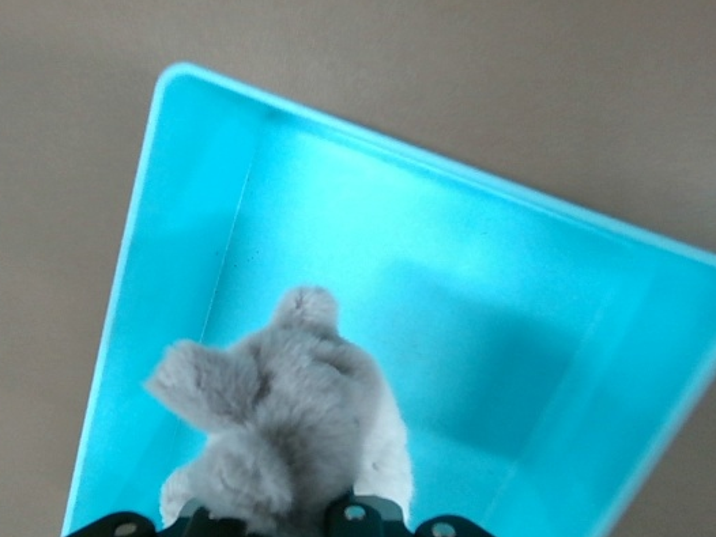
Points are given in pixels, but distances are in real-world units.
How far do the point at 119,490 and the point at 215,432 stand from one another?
0.799 feet

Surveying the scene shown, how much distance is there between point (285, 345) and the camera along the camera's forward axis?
14.4cm

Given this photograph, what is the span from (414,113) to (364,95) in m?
0.030

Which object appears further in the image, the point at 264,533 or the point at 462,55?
the point at 462,55

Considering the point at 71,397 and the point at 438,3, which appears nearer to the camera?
the point at 438,3

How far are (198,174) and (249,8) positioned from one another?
0.106 m

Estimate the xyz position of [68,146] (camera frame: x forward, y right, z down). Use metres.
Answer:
(0.339, -0.190, -0.080)

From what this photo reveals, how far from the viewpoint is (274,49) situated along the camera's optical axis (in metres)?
0.302

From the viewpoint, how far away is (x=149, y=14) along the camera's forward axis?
1.019ft

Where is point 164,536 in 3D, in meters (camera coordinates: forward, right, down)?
(0.113, -0.044, 0.060)

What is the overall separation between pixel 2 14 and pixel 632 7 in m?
0.364

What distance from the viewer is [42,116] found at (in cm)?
33.8

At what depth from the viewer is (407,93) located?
0.967 feet

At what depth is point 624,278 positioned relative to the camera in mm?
288

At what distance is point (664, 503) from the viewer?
31.9cm

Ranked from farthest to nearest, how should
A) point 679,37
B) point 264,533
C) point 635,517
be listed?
point 635,517 → point 679,37 → point 264,533

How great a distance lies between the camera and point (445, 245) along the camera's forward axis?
1.012 ft

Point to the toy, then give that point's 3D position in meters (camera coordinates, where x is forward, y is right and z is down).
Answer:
[287, 426], at (0.127, -0.017, 0.039)
